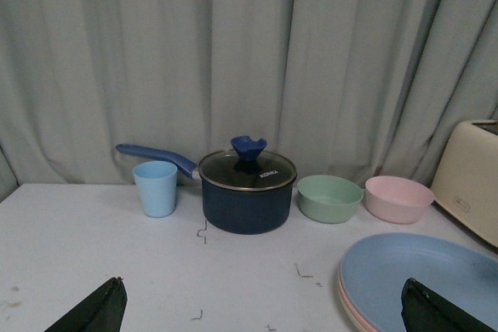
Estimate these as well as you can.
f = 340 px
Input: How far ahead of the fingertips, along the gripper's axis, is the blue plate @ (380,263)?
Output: 12.2 inches
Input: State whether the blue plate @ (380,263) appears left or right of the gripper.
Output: Right
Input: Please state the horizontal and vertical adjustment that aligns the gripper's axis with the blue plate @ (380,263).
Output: 8.5 inches to the right, 9.6 inches down
